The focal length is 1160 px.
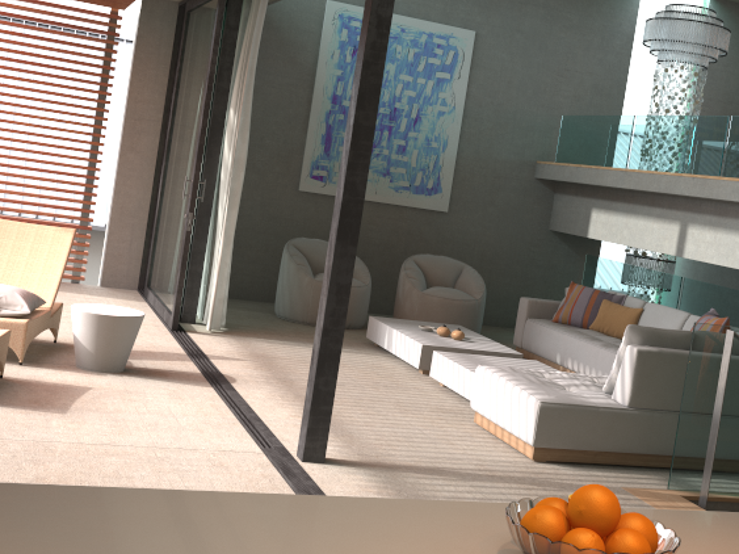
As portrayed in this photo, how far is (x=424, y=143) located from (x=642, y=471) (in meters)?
6.51

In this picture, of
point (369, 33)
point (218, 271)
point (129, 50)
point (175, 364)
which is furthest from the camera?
point (129, 50)

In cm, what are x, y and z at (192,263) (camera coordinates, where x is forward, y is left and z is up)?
(1025, 152, 12)

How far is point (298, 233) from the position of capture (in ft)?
41.3

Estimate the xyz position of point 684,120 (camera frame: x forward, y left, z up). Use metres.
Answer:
(10.77, -2.99, 1.49)

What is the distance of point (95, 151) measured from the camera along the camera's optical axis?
11913 millimetres

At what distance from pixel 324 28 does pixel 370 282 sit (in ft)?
9.30

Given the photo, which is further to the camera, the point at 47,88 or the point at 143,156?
the point at 47,88

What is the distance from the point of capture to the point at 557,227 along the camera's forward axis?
43.5ft

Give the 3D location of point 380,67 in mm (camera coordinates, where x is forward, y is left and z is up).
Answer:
(5980, -55, 1083)

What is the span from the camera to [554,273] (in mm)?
13537

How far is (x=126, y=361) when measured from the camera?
312 inches

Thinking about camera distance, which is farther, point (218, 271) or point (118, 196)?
point (118, 196)

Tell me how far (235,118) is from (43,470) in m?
5.04

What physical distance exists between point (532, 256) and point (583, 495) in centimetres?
1153

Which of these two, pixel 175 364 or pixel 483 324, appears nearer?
pixel 175 364

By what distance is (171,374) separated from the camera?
8059mm

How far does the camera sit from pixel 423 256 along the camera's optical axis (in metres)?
12.2

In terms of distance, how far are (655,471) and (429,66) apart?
6791mm

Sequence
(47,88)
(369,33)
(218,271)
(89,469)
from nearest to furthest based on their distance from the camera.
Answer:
(89,469) < (369,33) < (218,271) < (47,88)

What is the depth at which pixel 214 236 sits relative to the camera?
10.4 metres

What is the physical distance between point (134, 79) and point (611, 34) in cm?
546

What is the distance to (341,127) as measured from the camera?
41.1 ft
